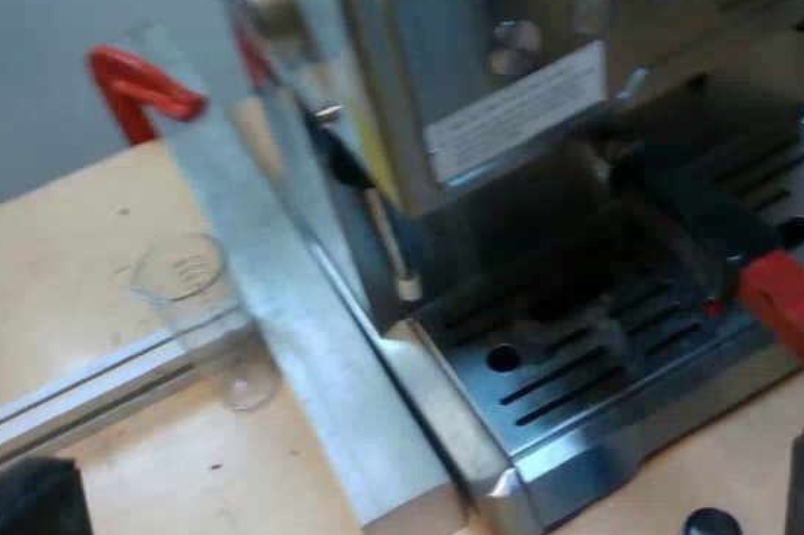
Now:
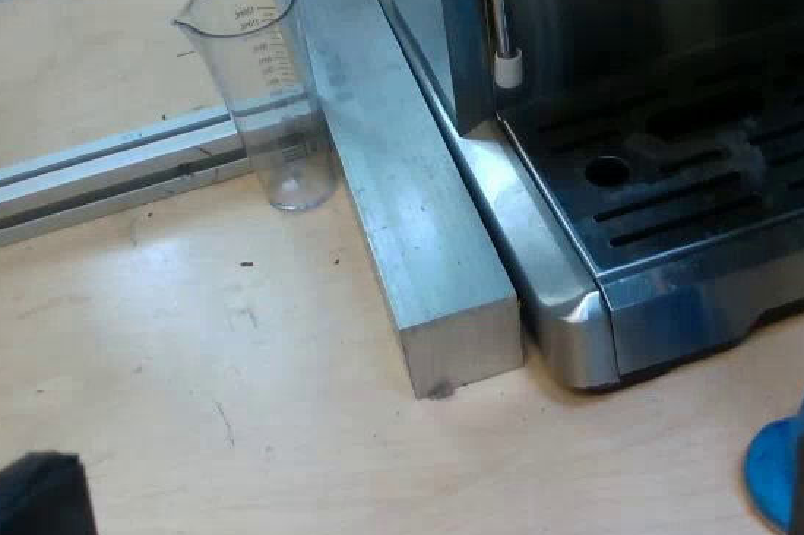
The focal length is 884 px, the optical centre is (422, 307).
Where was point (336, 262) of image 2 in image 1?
[293, 452]
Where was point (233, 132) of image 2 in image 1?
[182, 351]
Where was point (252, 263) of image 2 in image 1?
[220, 466]
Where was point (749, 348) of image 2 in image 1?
[640, 480]
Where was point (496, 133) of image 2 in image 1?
[409, 333]
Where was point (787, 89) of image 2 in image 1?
[632, 264]
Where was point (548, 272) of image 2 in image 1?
[472, 455]
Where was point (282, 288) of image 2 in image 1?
[251, 486]
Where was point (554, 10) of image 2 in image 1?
[439, 238]
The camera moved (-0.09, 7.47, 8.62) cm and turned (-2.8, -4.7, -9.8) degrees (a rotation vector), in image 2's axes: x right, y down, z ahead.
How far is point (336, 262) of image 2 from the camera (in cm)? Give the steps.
Same point in image 1: (293, 452)
Lens distortion: small
Without the rotation = (293, 452) rotated by (2.8, 4.7, 9.8) degrees = (348, 389)
Shift in y = 389 - 262 = 127 px
Pixels from centre = 389 - 307 = 82 px
Depth = (focal length * move down - pixels from centre * move ahead) / shift = (884 * 7.47 - 82 * 8.62) / 127 = (6603.48 - 706.84) / 127 = 5896.64 / 127 = 46.4 cm
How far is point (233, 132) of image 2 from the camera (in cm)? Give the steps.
Same point in image 1: (182, 351)
Lens distortion: small
Without the rotation = (182, 351) rotated by (2.8, 4.7, 9.8) degrees = (258, 273)
Shift in y = 273 - 132 = 141 px
Pixels from centre = 273 - 307 = -34 px
Depth = (focal length * move down - pixels from centre * move ahead) / shift = (884 * 7.47 - (-34) * 8.62) / 141 = (6603.48 - (-293.08)) / 141 = 6896.56 / 141 = 48.9 cm
